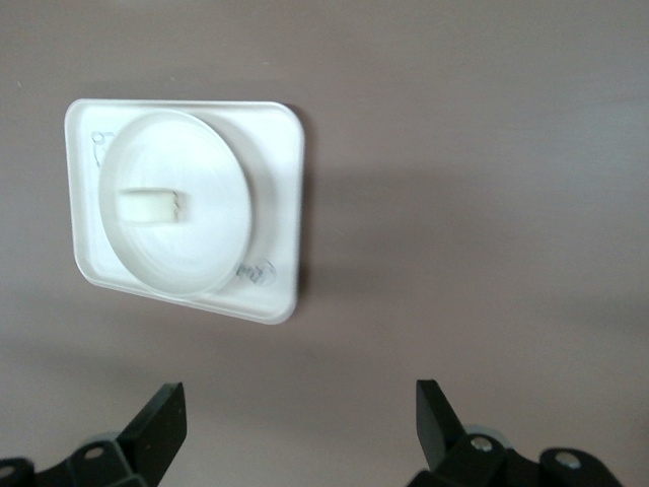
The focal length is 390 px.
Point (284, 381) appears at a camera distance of 43.7 cm.
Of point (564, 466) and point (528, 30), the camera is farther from point (528, 30).
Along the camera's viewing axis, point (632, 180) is 29.2 cm out.
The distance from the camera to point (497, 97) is 31.3 cm.
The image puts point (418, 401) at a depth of 14.5 cm.
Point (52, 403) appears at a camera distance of 59.6 cm.
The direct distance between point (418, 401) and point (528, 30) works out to 29.5 cm.
